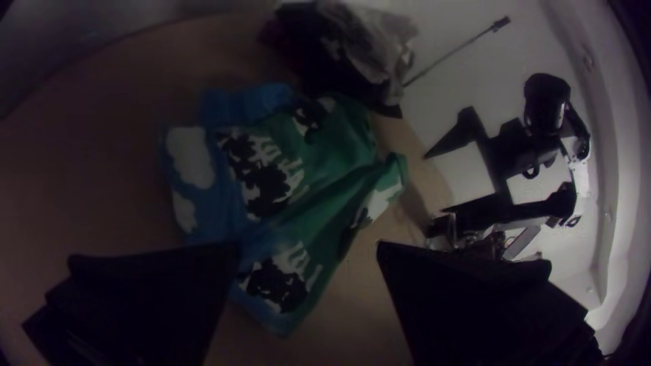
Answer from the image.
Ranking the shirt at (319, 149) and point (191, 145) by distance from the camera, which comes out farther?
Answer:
shirt at (319, 149)
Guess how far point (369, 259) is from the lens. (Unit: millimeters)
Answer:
352
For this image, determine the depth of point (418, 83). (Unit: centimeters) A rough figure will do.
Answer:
110
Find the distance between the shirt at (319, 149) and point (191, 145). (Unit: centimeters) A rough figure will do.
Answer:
16
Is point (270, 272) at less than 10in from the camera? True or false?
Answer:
true
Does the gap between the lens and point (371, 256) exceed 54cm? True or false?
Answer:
false
